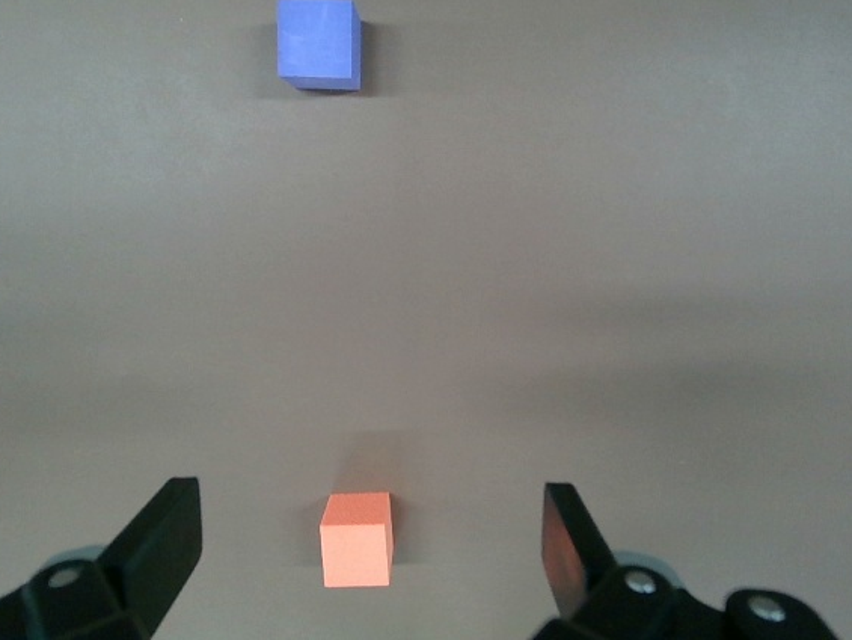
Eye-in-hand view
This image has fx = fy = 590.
> my fingertips and the blue block: how far apart? In centimeters, please. Round it.
39 centimetres
